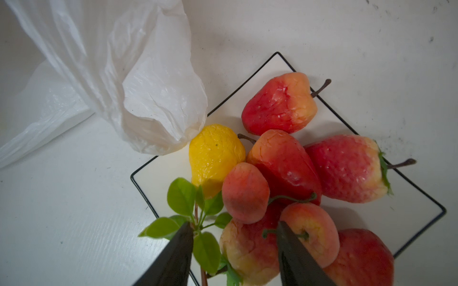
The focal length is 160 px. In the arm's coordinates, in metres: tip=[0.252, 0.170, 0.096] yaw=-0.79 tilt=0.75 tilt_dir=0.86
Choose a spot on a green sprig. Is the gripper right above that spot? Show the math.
Green sprig: at (183, 198)
Spot straight below the gripper: (234, 222)
Offset right in the image ≈ -0.041 m
Offset up in the image ≈ 0.015 m
Image right, in the arm's axes = (cos(yaw), sin(yaw)) = (cos(-0.79), sin(-0.79)) = (0.704, -0.710)
Image up, in the arm's axes = (-sin(yaw), cos(yaw)) = (0.710, 0.704)
Move = offset right · image right + offset up · image up = -0.041 · (0.704, -0.710) + 0.015 · (0.710, 0.704) = (-0.018, 0.040) m
Target = tip + move = (0.252, 0.170) + (-0.018, 0.040) = (0.234, 0.210) m
Distance to move = √((-0.018)² + 0.040²) = 0.044 m
Lined up (within 0.02 m)? 0.044 ≥ 0.02, so no
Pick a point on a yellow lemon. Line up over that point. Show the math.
Yellow lemon: at (213, 153)
Spot straight below the gripper: (234, 222)
Offset right in the image ≈ -0.019 m
Offset up in the image ≈ 0.049 m
Image right, in the arm's axes = (cos(yaw), sin(yaw)) = (cos(-0.79), sin(-0.79)) = (0.704, -0.710)
Image up, in the arm's axes = (-sin(yaw), cos(yaw)) = (0.710, 0.704)
Move = offset right · image right + offset up · image up = -0.019 · (0.704, -0.710) + 0.049 · (0.710, 0.704) = (0.021, 0.048) m
Target = tip + move = (0.252, 0.170) + (0.021, 0.048) = (0.273, 0.218) m
Distance to move = √(0.021² + 0.048²) = 0.052 m
Already lined up (within 0.02 m)? 0.052 ≥ 0.02, so no
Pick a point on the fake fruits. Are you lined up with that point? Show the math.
Fake fruits: at (282, 163)
Spot straight below the gripper: (234, 222)
Offset right in the image ≈ 0.038 m
Offset up in the image ≈ 0.040 m
Image right, in the arm's axes = (cos(yaw), sin(yaw)) = (cos(-0.79), sin(-0.79)) = (0.704, -0.710)
Image up, in the arm's axes = (-sin(yaw), cos(yaw)) = (0.710, 0.704)
Move = offset right · image right + offset up · image up = 0.038 · (0.704, -0.710) + 0.040 · (0.710, 0.704) = (0.055, 0.001) m
Target = tip + move = (0.252, 0.170) + (0.055, 0.001) = (0.307, 0.171) m
Distance to move = √(0.055² + 0.001²) = 0.055 m
Lined up (within 0.02 m)? 0.055 ≥ 0.02, so no
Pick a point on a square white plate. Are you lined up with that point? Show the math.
Square white plate: at (408, 215)
Spot straight below the gripper: (234, 222)
Offset right in the image ≈ 0.156 m
Offset up in the image ≈ -0.001 m
Image right, in the arm's axes = (cos(yaw), sin(yaw)) = (cos(-0.79), sin(-0.79)) = (0.704, -0.710)
Image up, in the arm's axes = (-sin(yaw), cos(yaw)) = (0.710, 0.704)
Move = offset right · image right + offset up · image up = 0.156 · (0.704, -0.710) + (-0.001) · (0.710, 0.704) = (0.109, -0.111) m
Target = tip + move = (0.252, 0.170) + (0.109, -0.111) = (0.361, 0.059) m
Distance to move = √(0.109² + (-0.111)²) = 0.156 m
Lined up (within 0.02 m)? 0.156 ≥ 0.02, so no
